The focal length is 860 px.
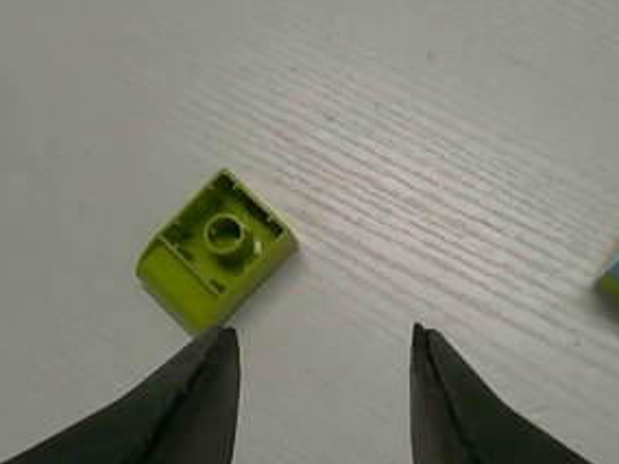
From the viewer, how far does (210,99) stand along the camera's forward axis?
1.026 ft

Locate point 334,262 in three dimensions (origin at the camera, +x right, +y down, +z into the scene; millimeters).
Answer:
(9, 11, 293)

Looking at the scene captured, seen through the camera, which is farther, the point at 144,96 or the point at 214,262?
the point at 144,96

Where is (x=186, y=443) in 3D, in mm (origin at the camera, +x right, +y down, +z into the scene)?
(-15, 26, 105)

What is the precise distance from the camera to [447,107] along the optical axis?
11.83 inches

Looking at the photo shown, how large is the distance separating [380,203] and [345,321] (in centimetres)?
4.3

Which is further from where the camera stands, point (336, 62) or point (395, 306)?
point (336, 62)

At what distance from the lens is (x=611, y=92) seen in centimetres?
29.4

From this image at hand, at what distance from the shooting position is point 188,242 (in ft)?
0.95

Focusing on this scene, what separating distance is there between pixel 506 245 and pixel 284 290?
77mm

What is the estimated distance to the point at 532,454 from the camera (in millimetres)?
90

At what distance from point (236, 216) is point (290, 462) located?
0.08 meters

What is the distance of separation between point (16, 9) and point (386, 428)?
0.683 feet

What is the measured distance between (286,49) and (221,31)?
0.084 feet

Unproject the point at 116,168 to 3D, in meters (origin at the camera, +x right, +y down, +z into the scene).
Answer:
(-0.069, -0.022, 0.311)

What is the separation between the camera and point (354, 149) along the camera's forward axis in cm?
30.1

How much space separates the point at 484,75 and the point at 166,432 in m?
0.23

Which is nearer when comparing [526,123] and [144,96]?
[526,123]

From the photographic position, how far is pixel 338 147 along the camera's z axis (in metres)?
0.30

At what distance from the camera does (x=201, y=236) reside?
0.954ft

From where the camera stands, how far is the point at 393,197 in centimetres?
29.6
